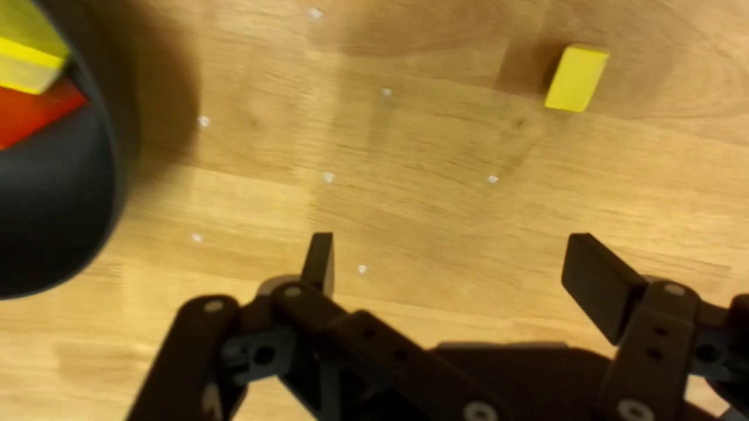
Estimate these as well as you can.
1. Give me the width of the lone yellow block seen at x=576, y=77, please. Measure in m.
roughly 0.023 m
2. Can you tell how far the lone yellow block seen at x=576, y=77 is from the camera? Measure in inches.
7.9 in from the camera.
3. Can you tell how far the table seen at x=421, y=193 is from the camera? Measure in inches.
Maybe 10.0 in.
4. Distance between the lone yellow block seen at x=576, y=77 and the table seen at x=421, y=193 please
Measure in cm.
It comes to 10.0 cm.
